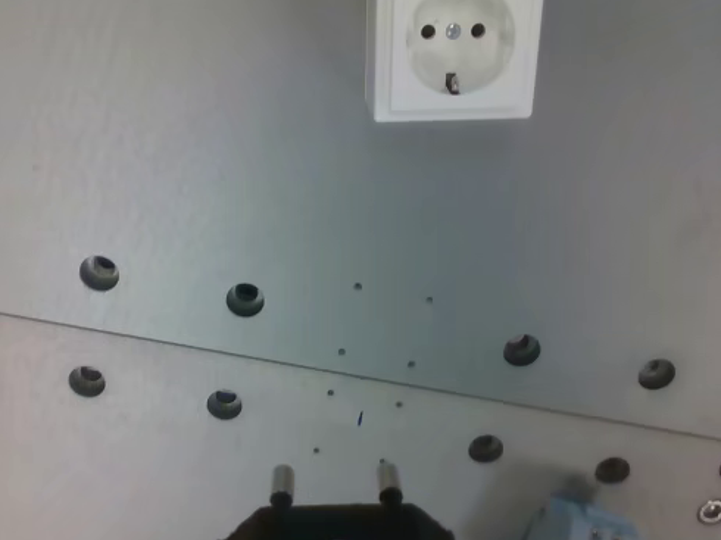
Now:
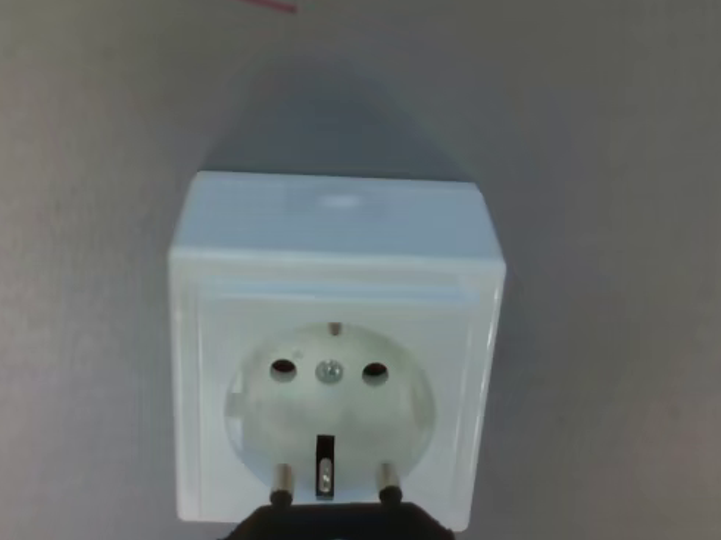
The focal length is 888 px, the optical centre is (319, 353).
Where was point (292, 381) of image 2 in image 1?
[433, 38]
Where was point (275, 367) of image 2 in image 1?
[424, 32]
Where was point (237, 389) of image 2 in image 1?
[410, 32]
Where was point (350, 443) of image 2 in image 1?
[464, 74]
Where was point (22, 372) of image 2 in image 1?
[263, 79]
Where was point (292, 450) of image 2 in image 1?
[434, 79]
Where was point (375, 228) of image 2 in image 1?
out of view
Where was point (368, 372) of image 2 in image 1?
[474, 32]
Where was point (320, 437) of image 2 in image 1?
[448, 73]
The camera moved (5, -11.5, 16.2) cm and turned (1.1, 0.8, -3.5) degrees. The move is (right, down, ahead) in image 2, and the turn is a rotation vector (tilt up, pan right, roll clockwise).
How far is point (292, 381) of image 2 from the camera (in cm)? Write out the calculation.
Match in image 1: (433, 38)
Lens distortion: small
Corrected for the turn = (433, 38) rotated by (-1.1, -0.8, 3.5) degrees = (438, 65)
Shift in y = 65 - 381 = -316 px
Pixels from centre = 65 - 353 = -288 px
Depth = (focal length × move down - pixels from centre × move ahead) / shift = (888 × (-11.5) - (-288) × 16.2) / (-316) = (-10212 - (-4665.6)) / (-316) = -5546.4 / (-316) = 17.6 cm
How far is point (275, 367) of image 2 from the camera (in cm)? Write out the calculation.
Match in image 1: (424, 32)
Lens distortion: small
Corrected for the turn = (424, 32) rotated by (-1.1, -0.8, 3.5) degrees = (430, 58)
Shift in y = 58 - 367 = -309 px
Pixels from centre = 58 - 353 = -295 px
Depth = (focal length × move down - pixels from centre × move ahead) / shift = (888 × (-11.5) - (-295) × 16.2) / (-309) = (-10212 - (-4779)) / (-309) = -5433 / (-309) = 17.6 cm
